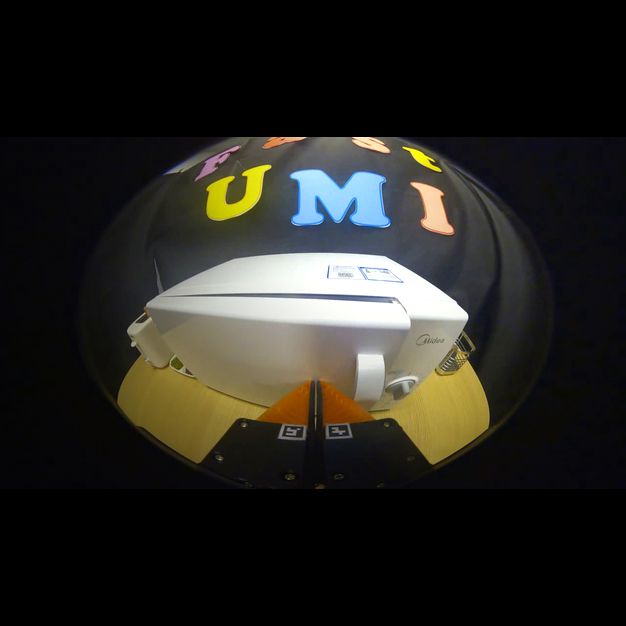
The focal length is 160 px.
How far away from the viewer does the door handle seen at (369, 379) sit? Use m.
0.11 meters

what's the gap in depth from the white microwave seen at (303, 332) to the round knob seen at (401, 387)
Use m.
0.04 meters

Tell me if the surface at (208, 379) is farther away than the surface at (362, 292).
Yep

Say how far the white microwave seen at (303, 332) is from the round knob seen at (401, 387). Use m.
0.13 meters

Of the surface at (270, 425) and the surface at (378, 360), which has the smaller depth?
The surface at (270, 425)

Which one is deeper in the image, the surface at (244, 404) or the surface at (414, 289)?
The surface at (244, 404)

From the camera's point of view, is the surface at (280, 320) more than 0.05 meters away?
Yep

